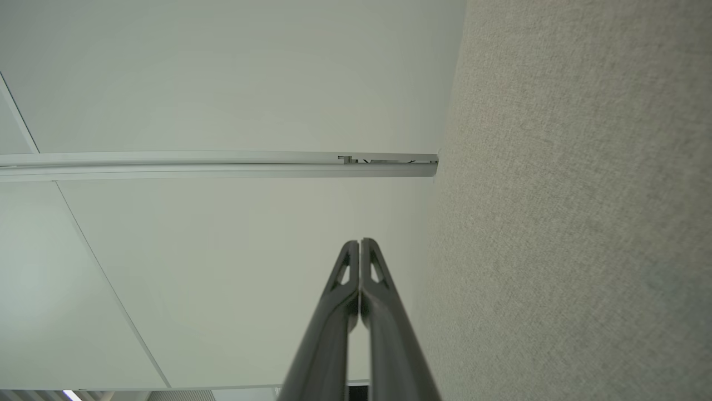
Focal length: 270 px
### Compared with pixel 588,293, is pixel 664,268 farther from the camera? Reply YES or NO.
NO

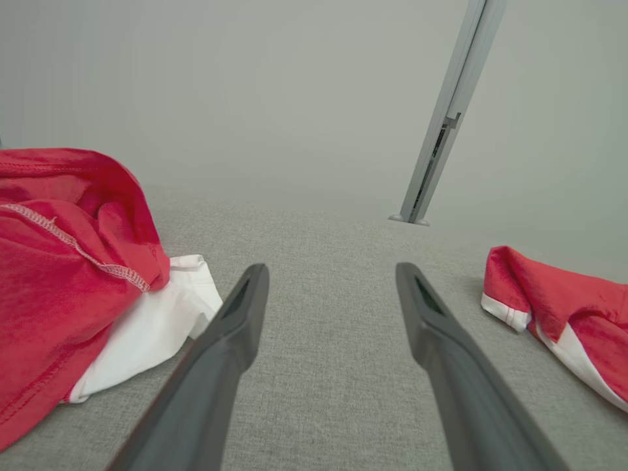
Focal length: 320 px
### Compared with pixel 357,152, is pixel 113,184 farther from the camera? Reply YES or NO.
NO

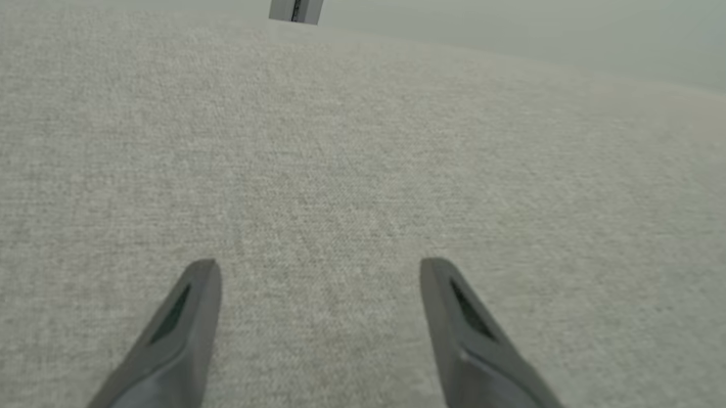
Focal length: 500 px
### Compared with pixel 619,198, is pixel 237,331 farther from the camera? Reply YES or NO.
NO

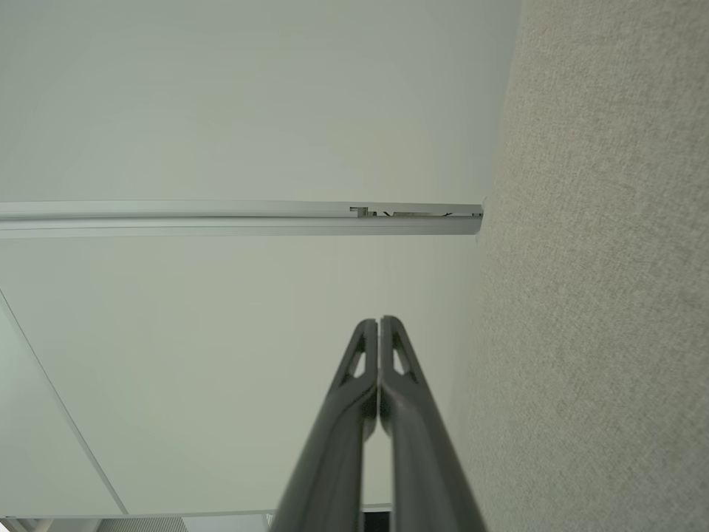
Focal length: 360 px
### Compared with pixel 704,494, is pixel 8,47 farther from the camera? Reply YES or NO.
YES

